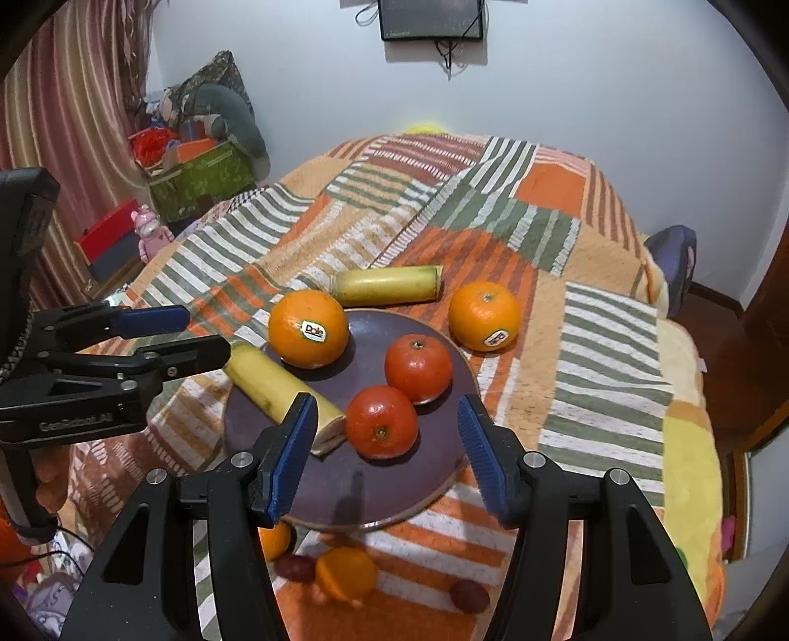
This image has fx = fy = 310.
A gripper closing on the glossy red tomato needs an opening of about 44 mm.
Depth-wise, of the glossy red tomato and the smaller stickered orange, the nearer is the glossy red tomato.
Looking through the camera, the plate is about 171 mm away.
